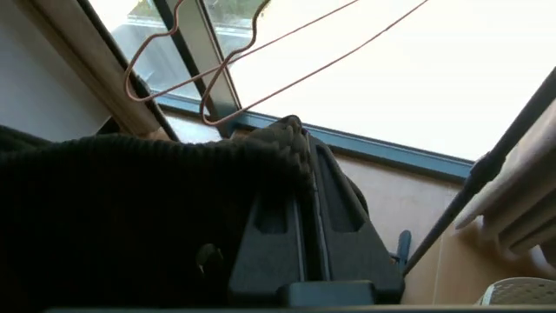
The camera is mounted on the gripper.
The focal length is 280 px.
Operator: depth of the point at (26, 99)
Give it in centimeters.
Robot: 142.3 centimeters.
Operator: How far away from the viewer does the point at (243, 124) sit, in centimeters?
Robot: 168.5 centimeters.
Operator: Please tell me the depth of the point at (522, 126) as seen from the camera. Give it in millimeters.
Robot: 360 millimeters.
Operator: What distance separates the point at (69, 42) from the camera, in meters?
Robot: 1.349 meters.
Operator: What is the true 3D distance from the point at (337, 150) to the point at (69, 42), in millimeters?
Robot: 1443 millimeters.
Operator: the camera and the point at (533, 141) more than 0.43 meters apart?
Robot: Yes.
